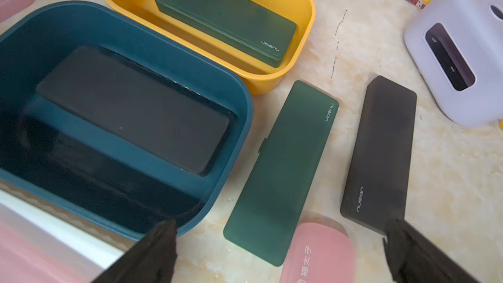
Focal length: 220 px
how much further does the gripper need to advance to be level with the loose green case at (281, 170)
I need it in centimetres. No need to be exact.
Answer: 14
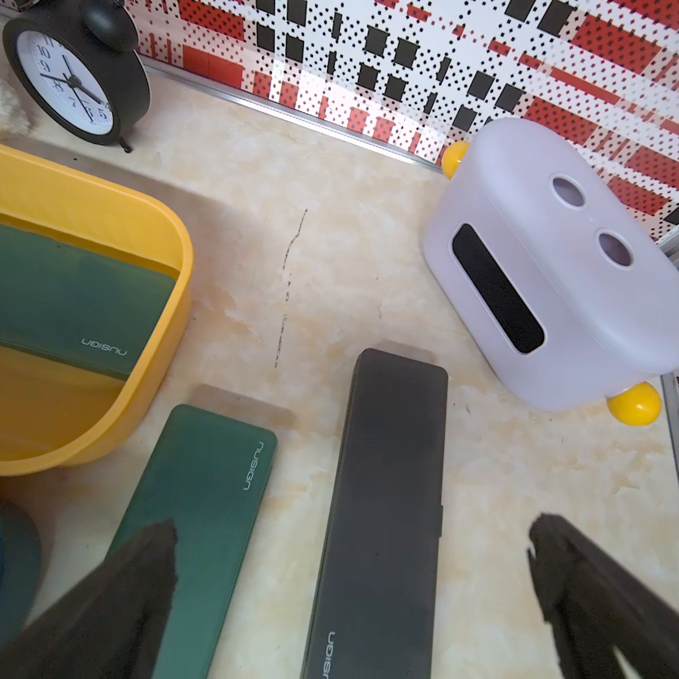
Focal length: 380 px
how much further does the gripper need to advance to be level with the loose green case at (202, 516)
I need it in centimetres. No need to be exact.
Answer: 9
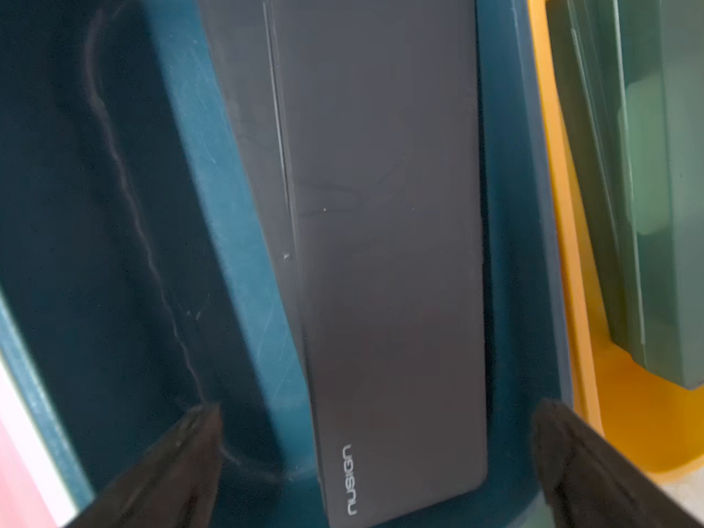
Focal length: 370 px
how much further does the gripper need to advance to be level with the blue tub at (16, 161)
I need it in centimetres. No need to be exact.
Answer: 4
